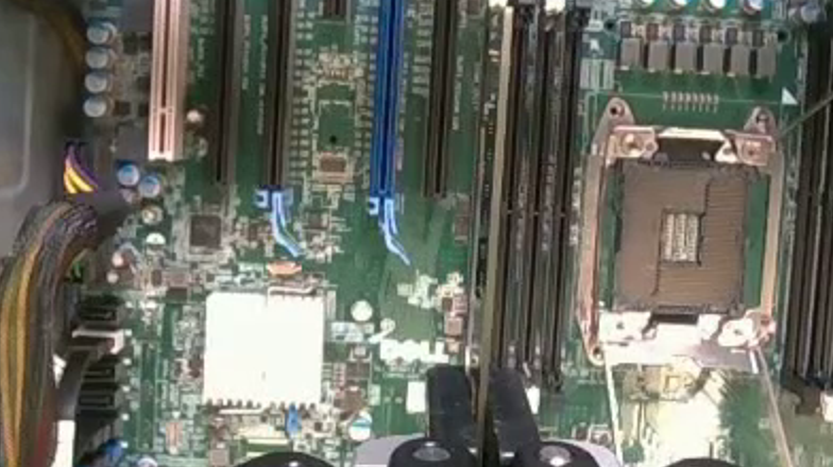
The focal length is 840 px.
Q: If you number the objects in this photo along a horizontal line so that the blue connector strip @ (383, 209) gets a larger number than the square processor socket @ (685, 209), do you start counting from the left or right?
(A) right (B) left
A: (A)
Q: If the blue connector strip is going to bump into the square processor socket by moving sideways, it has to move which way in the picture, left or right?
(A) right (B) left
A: (A)
